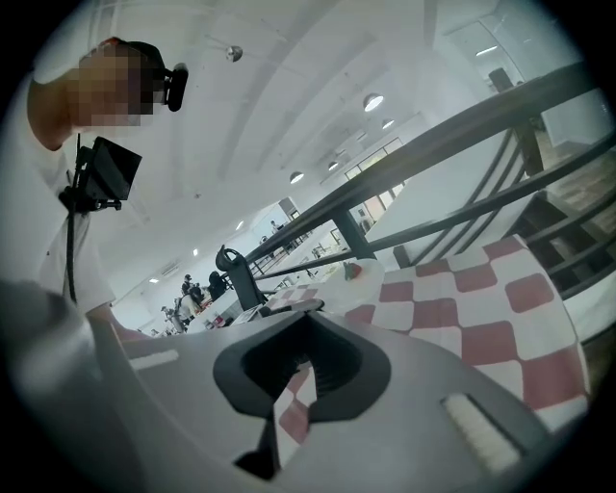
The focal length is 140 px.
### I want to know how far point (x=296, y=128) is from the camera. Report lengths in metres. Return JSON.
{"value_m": 3.76}

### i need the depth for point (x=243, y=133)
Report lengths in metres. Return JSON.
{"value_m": 2.99}

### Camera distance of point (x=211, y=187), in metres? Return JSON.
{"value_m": 3.92}

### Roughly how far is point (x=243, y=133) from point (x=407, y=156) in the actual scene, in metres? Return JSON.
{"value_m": 4.20}

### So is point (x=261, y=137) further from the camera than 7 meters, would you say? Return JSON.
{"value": false}

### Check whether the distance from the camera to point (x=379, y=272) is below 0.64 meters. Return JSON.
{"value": true}

